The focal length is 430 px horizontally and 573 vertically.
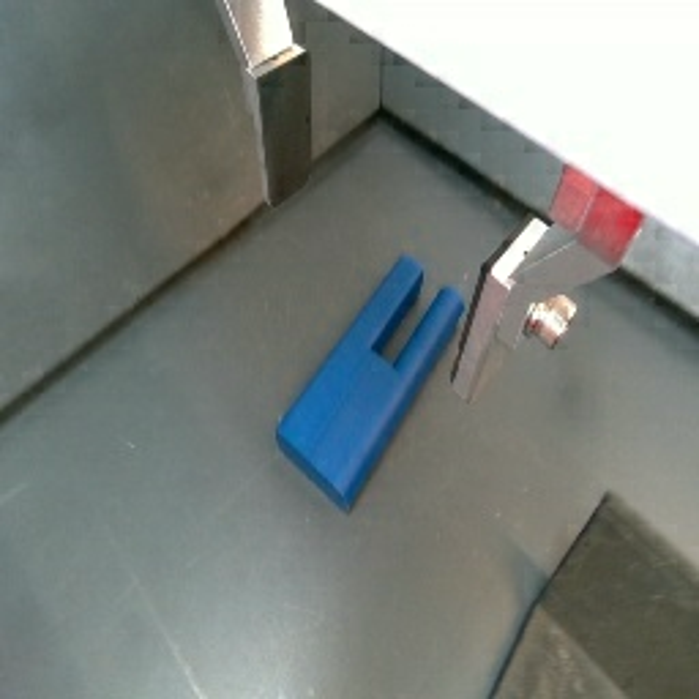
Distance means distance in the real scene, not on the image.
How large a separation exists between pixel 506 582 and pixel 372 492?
0.059 metres

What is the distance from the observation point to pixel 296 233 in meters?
0.256

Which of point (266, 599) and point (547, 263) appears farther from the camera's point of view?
point (266, 599)

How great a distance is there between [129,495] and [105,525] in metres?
0.012

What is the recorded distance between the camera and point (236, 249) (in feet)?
0.816

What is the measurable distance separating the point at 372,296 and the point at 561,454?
0.103m

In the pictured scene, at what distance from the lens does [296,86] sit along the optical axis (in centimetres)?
14.9

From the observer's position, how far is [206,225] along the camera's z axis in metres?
0.238

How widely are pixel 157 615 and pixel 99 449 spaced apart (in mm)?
65

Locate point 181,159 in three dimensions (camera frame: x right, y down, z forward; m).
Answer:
(-0.086, -0.078, 0.229)

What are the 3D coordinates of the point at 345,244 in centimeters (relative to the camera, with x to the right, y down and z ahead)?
(0.2, -4.8, 25.2)

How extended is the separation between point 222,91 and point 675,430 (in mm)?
266

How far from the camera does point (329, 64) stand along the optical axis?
0.275 m

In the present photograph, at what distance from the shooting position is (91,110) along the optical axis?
20.5 cm

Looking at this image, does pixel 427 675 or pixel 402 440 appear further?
pixel 402 440

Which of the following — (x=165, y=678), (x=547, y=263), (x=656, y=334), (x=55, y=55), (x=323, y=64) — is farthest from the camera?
(x=323, y=64)

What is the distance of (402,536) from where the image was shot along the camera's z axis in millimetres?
176

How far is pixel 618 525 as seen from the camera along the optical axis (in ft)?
0.471

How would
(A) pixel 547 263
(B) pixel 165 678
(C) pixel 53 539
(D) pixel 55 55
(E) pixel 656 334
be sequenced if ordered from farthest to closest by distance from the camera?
(E) pixel 656 334 → (D) pixel 55 55 → (C) pixel 53 539 → (B) pixel 165 678 → (A) pixel 547 263

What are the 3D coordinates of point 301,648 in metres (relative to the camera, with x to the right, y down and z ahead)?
(-0.015, 0.082, 0.157)

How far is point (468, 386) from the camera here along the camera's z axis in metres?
0.128

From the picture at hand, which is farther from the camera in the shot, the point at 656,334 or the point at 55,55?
the point at 656,334
